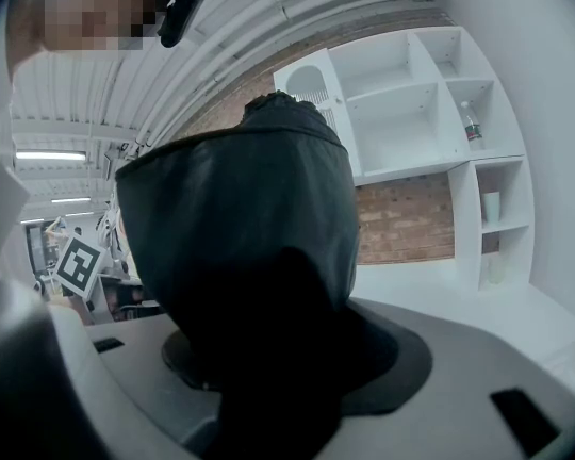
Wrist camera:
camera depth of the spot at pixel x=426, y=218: 665 mm.
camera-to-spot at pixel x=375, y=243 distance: 814 mm.
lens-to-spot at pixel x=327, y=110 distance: 538 mm.
